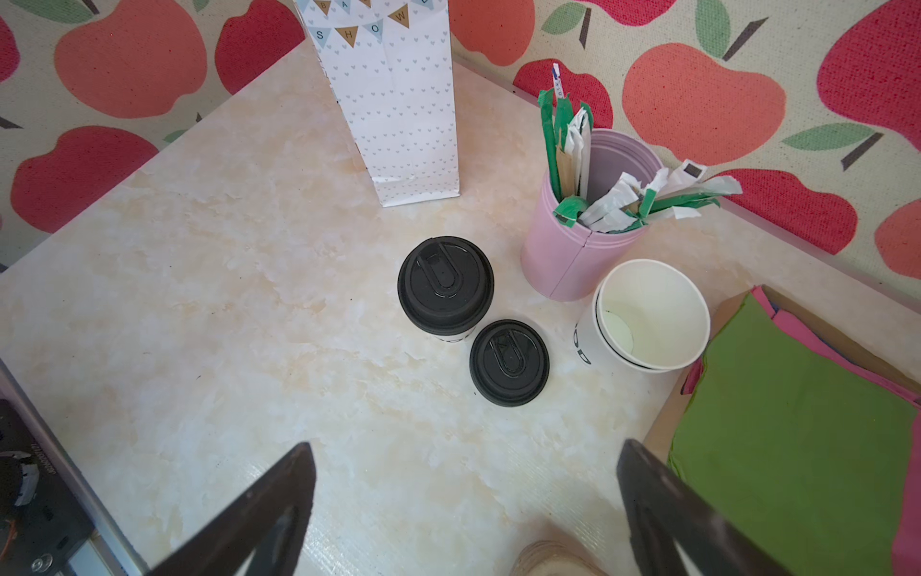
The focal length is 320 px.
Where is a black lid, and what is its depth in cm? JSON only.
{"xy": [510, 358], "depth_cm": 35.3}
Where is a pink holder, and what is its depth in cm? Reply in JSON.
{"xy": [567, 257], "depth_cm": 30.6}
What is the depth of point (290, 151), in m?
0.495
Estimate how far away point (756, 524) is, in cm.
26.9
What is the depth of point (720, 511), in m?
0.267
